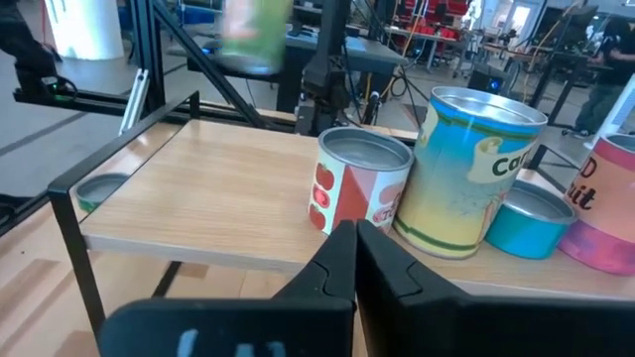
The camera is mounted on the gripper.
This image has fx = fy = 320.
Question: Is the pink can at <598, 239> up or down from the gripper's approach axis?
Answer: down

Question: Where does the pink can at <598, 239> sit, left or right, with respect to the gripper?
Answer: right

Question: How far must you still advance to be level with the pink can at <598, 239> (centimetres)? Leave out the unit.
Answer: 9.8

